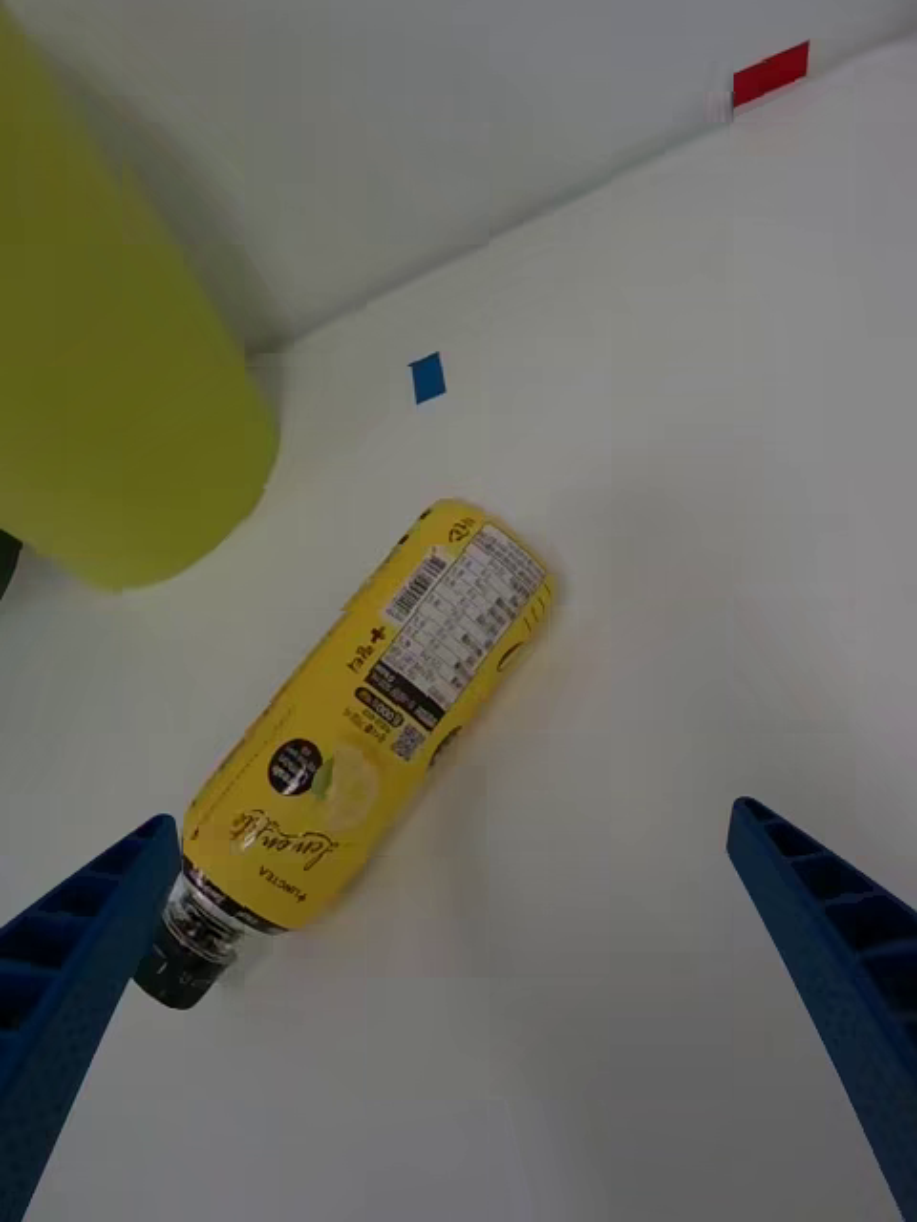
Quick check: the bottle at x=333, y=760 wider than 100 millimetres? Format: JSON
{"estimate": false}

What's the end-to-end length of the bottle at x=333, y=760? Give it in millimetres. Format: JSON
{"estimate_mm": 203}

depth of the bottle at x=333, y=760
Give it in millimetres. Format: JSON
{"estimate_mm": 255}

